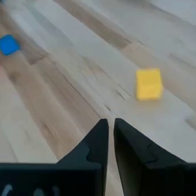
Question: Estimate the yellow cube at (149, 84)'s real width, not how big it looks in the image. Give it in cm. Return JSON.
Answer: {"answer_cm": 3.2}

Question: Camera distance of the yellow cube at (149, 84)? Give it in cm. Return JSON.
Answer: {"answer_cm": 23.0}

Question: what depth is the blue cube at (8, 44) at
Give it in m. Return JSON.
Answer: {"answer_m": 0.342}

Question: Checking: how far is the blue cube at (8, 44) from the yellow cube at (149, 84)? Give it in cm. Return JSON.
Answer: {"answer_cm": 26.8}

